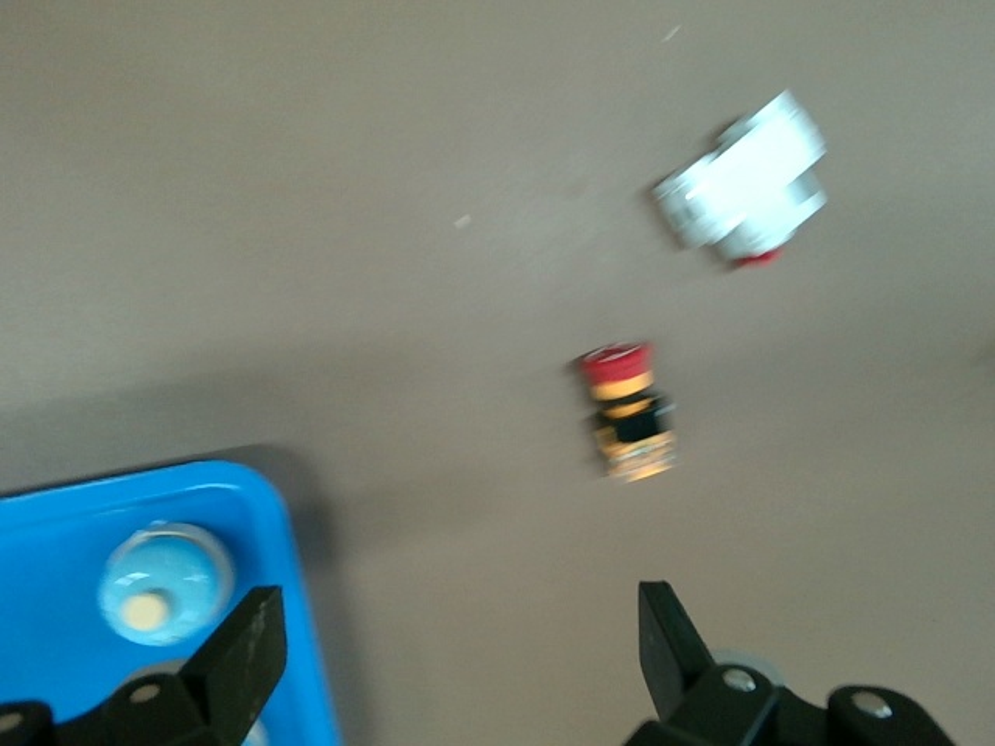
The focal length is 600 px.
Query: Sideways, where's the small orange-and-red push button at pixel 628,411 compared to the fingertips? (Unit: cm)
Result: Approximately 8.7 centimetres right.
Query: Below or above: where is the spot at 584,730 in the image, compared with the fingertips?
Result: In the image, the spot at 584,730 is below the fingertips.
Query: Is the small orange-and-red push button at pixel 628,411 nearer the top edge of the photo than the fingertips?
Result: Yes.
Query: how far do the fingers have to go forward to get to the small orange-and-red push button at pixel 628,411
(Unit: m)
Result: Around 0.190 metres forward.
